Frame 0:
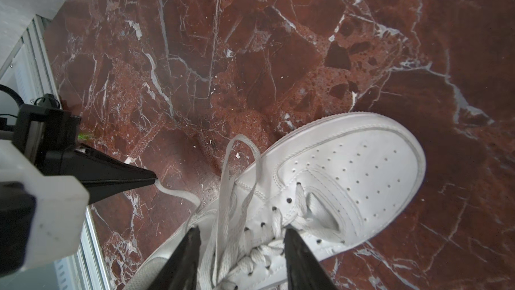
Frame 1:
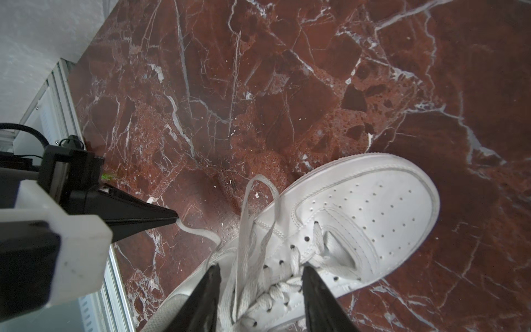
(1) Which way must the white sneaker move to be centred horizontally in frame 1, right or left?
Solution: left
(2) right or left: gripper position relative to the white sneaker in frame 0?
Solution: left
